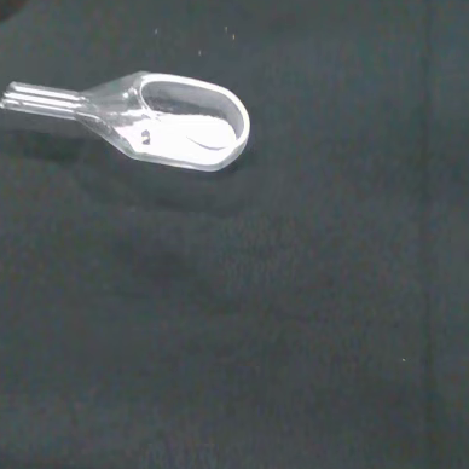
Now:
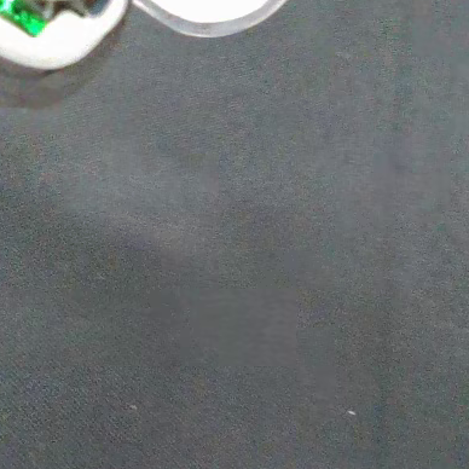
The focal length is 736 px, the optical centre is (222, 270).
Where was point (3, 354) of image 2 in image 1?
[180, 342]
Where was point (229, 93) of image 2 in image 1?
[306, 169]
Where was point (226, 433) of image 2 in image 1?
[319, 378]
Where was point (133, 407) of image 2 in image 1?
[259, 367]
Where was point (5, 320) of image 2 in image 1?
[180, 324]
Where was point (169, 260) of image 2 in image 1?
[274, 278]
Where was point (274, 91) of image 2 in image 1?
[338, 162]
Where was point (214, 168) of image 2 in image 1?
[299, 218]
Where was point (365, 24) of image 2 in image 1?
[402, 105]
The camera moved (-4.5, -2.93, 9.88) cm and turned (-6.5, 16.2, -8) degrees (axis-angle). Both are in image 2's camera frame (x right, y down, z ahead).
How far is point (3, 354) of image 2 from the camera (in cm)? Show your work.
In image 1: (180, 342)
Lens distortion: small
Without the rotation = (180, 342) rotated by (6.5, -16.2, 8) degrees = (-41, 238)
Parallax in y = 238 - 354 = -116 px
Pixels from centre = 238 - 270 = -32 px
Depth = (focal length * move down - pixels from centre * move ahead) / parallax = (736 * (-2.93) - (-32) * 9.88) / (-116) = (-2156.48 - (-316.16)) / (-116) = -1840.32 / (-116) = 15.9 cm
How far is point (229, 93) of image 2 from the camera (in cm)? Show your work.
In image 1: (306, 169)
Lens distortion: small
Without the rotation = (306, 169) rotated by (6.5, -16.2, 8) degrees = (116, 80)
Parallax in x = 116 - 229 = -113 px
Pixels from centre = 116 - 222 = -106 px
Depth = (focal length * move right - pixels from centre * move ahead) / parallax = (736 * (-4.5) - (-106) * 9.88) / (-113) = (-3312 - (-1047.28)) / (-113) = -2264.72 / (-113) = 20.0 cm
